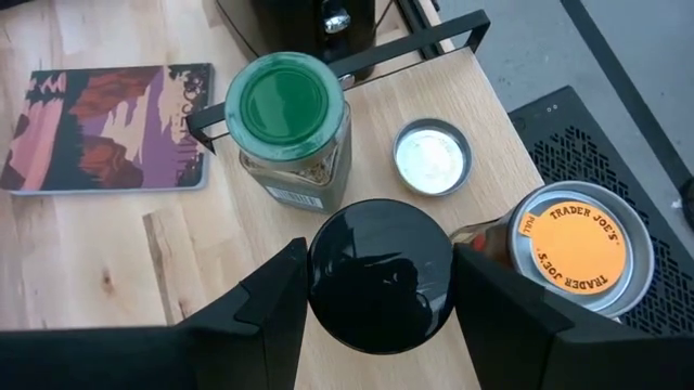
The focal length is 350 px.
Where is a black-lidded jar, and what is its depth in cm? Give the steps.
Location: (378, 270)
Edges: (381, 199), (381, 354)
Apparent size = 354 - 199 = 155 px
Actual size ~ 4.3 cm
Depth = focal length * actual size / apparent size = 350 * 4.3 / 155 = 9.7 cm
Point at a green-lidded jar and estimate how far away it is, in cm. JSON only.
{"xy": [284, 103], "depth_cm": 12.8}
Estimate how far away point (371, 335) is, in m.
0.10
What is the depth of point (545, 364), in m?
0.06
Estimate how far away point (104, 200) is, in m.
0.39
